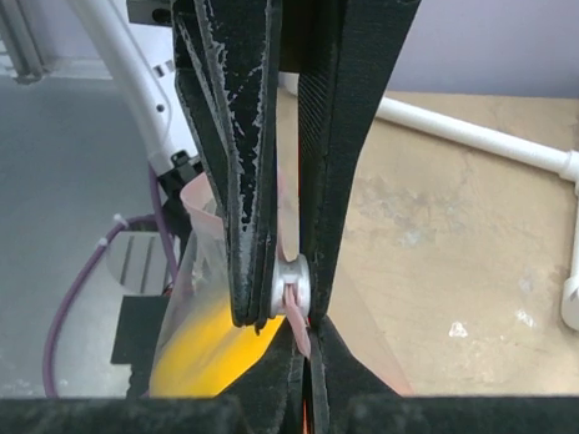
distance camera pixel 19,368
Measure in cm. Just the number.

46.1

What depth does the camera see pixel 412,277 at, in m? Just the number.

0.532

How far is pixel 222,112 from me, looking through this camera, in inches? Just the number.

4.3

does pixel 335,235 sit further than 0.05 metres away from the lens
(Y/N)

Y

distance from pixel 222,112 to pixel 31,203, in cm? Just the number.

52.0

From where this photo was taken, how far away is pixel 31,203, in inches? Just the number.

22.3

